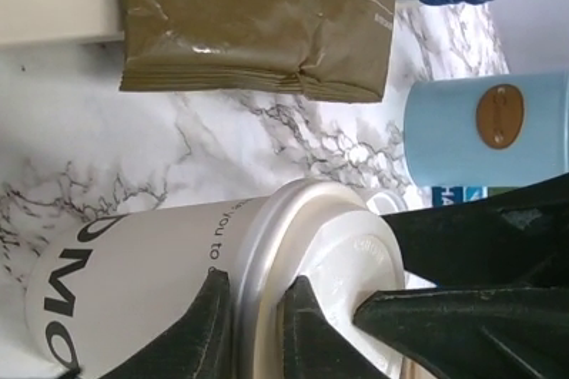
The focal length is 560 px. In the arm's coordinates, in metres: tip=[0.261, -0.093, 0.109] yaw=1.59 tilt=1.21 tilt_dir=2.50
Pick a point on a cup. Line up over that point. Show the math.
Cup: at (113, 282)
Spot straight below the gripper: (121, 273)
Offset right in the picture ≈ -0.004 m
Offset up in the picture ≈ -0.003 m
Picture right, in the arm's axes = (cos(yaw), sin(yaw)) = (cos(1.59), sin(1.59)) = (-0.019, 1.000)
Picture up, in the arm's axes = (-sin(yaw), cos(yaw)) = (-1.000, -0.019)
Move = offset right × picture right + offset up × picture up = -0.004 × (-0.019, 1.000) + (-0.003) × (-1.000, -0.019) = (0.003, -0.004) m
Target = tip + move = (0.261, -0.093) + (0.003, -0.004) = (0.264, -0.097) m
Length of the move = √(0.003² + (-0.004)²) = 0.005 m
Lined up already (within 0.02 m)? 0.005 < 0.02, so yes
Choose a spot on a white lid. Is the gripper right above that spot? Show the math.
White lid: at (315, 231)
Spot straight below the gripper: (121, 273)
Offset right in the picture ≈ 0.009 m
Offset up in the picture ≈ 0.015 m
Picture right, in the arm's axes = (cos(yaw), sin(yaw)) = (cos(1.59), sin(1.59)) = (-0.019, 1.000)
Picture up, in the arm's axes = (-sin(yaw), cos(yaw)) = (-1.000, -0.019)
Move = offset right × picture right + offset up × picture up = 0.009 × (-0.019, 1.000) + 0.015 × (-1.000, -0.019) = (-0.015, 0.009) m
Target = tip + move = (0.261, -0.093) + (-0.015, 0.009) = (0.246, -0.084) m
Length of the move = √((-0.015)² + 0.009²) = 0.017 m
Lined up (within 0.02 m)? 0.017 < 0.02, so yes
